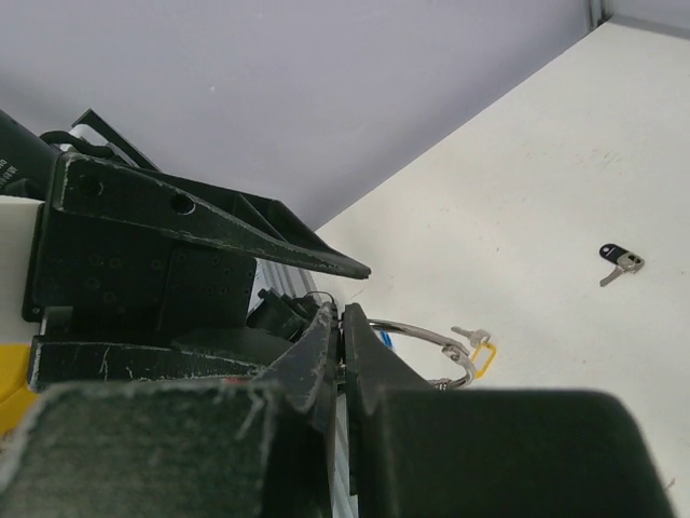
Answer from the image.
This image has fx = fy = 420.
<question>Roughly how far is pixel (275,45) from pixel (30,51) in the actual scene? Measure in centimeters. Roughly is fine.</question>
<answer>34 cm</answer>
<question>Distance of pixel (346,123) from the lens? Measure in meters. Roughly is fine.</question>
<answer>0.79 m</answer>
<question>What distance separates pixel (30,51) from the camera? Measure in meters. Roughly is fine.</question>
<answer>0.58 m</answer>
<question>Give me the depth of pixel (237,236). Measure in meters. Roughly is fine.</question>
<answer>0.17 m</answer>
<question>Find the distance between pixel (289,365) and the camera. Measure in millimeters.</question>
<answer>89 mm</answer>
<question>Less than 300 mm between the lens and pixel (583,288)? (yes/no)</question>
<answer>no</answer>
